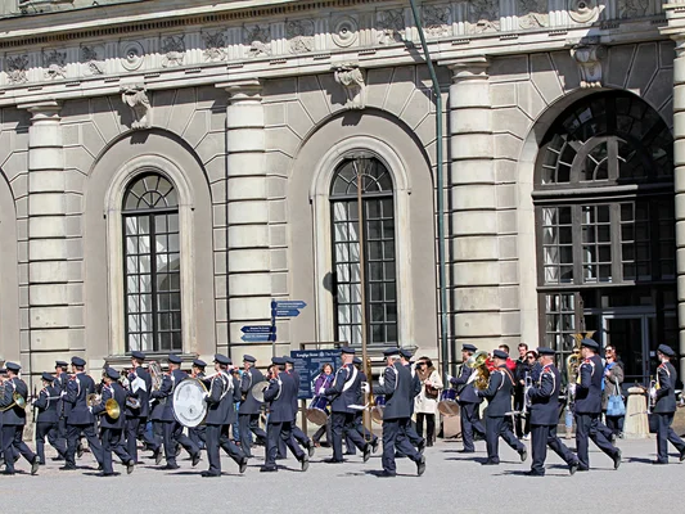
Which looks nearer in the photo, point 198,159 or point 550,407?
point 550,407

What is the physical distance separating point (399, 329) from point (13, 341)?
900 centimetres

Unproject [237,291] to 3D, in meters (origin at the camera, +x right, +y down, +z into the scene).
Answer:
(-2.09, 0.68, 35.63)

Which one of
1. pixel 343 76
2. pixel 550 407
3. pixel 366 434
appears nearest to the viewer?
pixel 550 407

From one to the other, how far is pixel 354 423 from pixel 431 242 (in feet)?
24.2

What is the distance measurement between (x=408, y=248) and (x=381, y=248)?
2.48 feet

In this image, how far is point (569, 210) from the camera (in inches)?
1323

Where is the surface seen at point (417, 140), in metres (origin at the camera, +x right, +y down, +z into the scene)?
(1.43, -2.23, 34.40)

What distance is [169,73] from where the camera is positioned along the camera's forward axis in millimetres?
36545

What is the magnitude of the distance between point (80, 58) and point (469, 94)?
891 cm

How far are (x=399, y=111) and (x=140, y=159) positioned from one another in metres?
6.01

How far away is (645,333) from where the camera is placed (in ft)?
108

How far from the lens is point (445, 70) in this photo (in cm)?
3387

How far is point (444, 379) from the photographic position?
33555 mm

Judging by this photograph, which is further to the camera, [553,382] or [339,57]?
[339,57]

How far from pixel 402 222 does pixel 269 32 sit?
473cm

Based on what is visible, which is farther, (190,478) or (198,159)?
(198,159)

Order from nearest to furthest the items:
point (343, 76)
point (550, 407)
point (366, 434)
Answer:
1. point (550, 407)
2. point (366, 434)
3. point (343, 76)

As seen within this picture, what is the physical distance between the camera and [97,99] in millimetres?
37583

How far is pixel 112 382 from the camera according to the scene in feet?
90.3

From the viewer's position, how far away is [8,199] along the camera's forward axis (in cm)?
3853

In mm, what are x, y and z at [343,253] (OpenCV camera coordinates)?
(25, -63, 35375)

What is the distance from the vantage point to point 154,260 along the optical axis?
3720 centimetres
